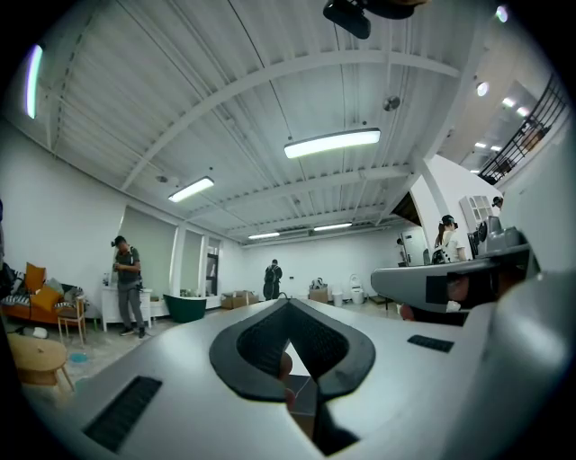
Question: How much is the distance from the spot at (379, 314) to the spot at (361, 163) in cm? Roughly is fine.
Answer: 339 centimetres.

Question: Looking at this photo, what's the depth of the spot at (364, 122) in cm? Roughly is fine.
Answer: 136 centimetres.

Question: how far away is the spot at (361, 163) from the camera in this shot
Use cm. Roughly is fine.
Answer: 212 centimetres.

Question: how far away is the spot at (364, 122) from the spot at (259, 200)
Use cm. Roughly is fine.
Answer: 230 centimetres.

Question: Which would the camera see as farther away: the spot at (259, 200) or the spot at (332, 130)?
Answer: The spot at (259, 200).

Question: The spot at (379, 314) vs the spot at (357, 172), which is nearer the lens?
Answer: The spot at (357, 172).

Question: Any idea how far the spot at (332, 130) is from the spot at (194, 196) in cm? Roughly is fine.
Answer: 309 centimetres.

